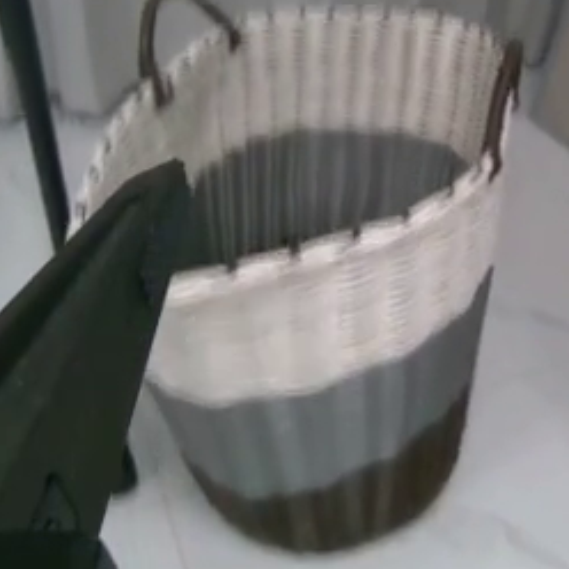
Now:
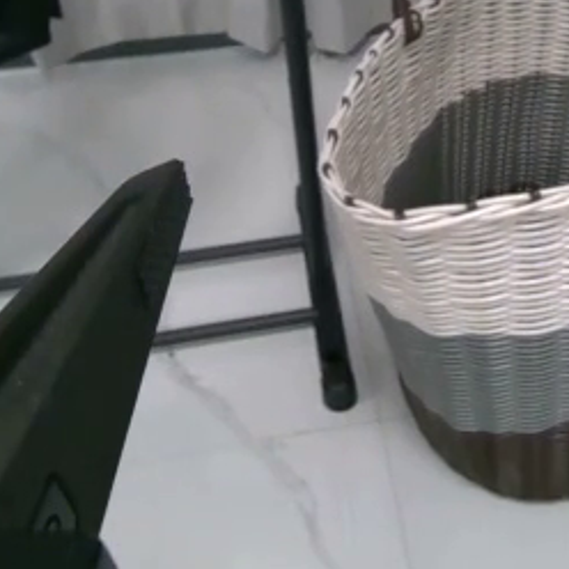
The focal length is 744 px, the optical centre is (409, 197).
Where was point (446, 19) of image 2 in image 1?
[198, 81]
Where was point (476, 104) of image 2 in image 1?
[238, 162]
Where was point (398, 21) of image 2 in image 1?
[146, 84]
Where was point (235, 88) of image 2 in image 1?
out of view
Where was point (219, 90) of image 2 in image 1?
out of view
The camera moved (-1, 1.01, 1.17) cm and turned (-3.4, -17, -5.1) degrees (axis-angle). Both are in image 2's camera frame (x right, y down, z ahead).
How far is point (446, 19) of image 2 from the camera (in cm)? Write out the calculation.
Match in image 1: (198, 81)
Lens distortion: small
With the camera's turn undone = (198, 81) rotated by (3.4, 17, 5.1) degrees = (436, 32)
Shift in y = 32 − 19 = 13 px
Pixels from centre = 32 − 197 = -165 px
Depth = (focal length × move down − pixels from centre × move ahead) ÷ shift = (744 × 1.01 − (-165) × 1.17) ÷ 13 = (751.44 − (-193.05)) ÷ 13 = 944.49 ÷ 13 = 72.7 cm
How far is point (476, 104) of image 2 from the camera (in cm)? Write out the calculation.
Match in image 1: (238, 162)
Lens distortion: small
With the camera's turn undone = (238, 162) rotated by (3.4, 17, 5.1) degrees = (467, 114)
Shift in y = 114 − 104 = 10 px
Pixels from centre = 114 − 197 = -83 px
Depth = (focal length × move down − pixels from centre × move ahead) ÷ shift = (744 × 1.01 − (-83) × 1.17) ÷ 10 = (751.44 − (-97.11)) ÷ 10 = 848.55 ÷ 10 = 84.9 cm
